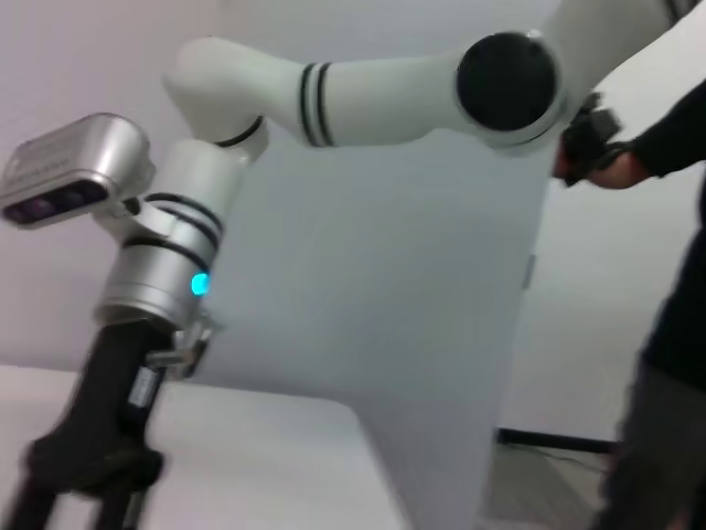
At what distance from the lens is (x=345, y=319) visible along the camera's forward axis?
2.540ft

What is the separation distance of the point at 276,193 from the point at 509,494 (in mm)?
1595

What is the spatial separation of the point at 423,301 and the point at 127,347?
0.459 metres

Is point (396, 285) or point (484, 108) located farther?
point (396, 285)

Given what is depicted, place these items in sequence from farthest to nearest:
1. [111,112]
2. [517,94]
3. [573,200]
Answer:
1. [573,200]
2. [111,112]
3. [517,94]

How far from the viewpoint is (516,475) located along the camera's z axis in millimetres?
2146

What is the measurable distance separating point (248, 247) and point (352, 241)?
116mm

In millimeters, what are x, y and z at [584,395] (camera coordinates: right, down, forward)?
(761, 408, 2165)

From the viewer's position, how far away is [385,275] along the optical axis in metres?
0.772

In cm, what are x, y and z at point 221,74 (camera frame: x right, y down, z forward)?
(-8.3, -13.0, 45.2)

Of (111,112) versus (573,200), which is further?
(573,200)

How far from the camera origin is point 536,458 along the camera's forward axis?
2290 millimetres

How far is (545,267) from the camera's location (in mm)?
2032

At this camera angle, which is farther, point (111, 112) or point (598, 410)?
point (598, 410)

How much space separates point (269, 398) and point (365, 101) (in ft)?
1.325

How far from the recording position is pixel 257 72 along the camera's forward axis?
451 mm

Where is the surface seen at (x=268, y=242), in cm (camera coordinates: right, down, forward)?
(-8.5, -2.8, 73.7)

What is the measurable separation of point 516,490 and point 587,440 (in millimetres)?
328

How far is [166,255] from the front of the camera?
1.328 ft

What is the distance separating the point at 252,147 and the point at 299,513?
28.2 centimetres

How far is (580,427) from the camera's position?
218.9 cm

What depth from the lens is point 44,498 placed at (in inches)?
13.72

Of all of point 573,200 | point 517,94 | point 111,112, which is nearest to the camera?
point 517,94
